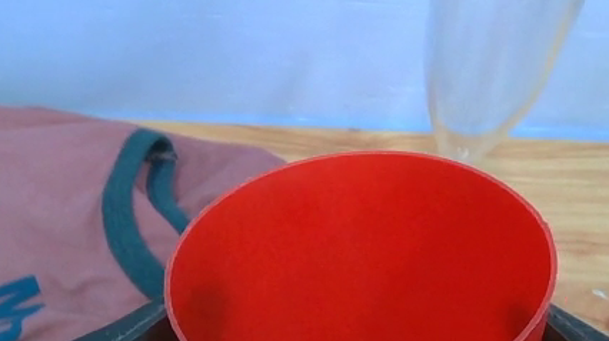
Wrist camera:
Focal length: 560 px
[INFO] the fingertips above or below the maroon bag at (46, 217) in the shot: Below
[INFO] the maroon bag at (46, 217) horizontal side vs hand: Left
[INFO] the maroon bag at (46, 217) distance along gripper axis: 0.12 m
